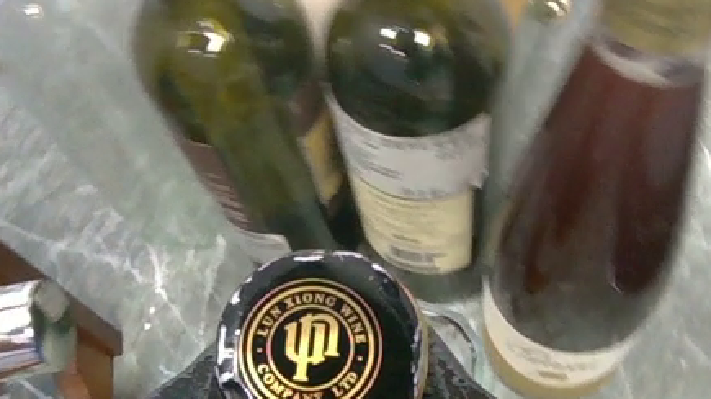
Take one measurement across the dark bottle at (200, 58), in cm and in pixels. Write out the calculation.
Actual size: about 6.8 cm
Opposite edges: (139, 74), (307, 31)
Size in pixels = sqrt((307 - 139)^2 + (74 - 31)^2) = 173 px
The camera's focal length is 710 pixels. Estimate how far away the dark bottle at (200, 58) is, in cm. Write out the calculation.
Distance from the camera = focal length * actual size / size in pixels = 710 * 6.8 / 173 = 27.9 cm
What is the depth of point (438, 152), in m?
0.27
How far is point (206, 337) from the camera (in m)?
0.43
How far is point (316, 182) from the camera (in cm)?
33.8
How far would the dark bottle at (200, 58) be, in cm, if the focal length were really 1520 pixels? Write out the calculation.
Distance from the camera = focal length * actual size / size in pixels = 1520 * 6.8 / 173 = 59.7 cm
